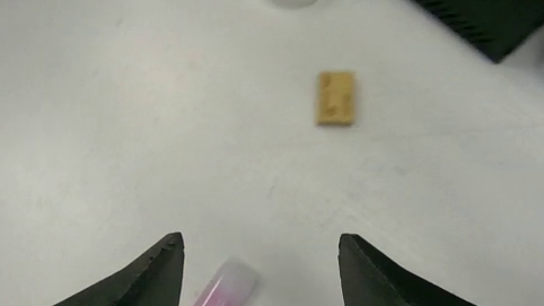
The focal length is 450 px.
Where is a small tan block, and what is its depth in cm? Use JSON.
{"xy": [336, 86], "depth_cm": 27.4}
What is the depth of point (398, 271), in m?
0.10
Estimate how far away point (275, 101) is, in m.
0.28
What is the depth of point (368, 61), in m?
0.29
